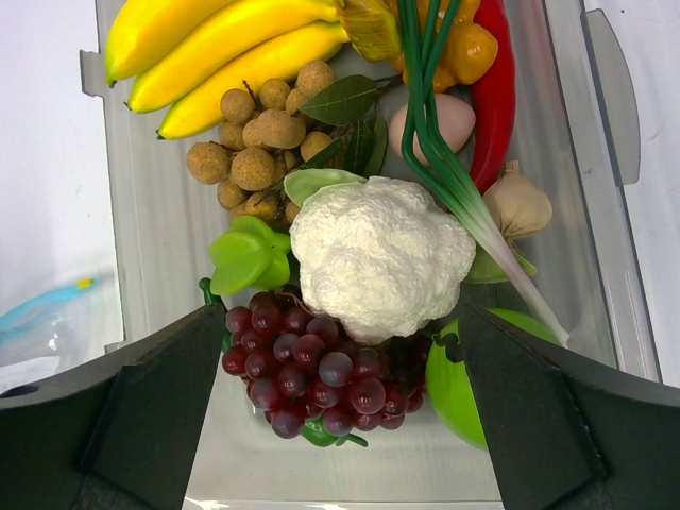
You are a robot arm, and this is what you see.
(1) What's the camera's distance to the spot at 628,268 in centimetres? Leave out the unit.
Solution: 27.2
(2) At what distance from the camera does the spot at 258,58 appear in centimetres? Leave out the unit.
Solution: 30.4
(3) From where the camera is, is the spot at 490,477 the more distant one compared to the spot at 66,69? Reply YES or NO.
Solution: NO
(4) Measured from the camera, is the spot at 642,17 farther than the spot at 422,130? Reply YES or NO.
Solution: YES
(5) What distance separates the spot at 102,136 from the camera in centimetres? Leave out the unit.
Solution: 41.6
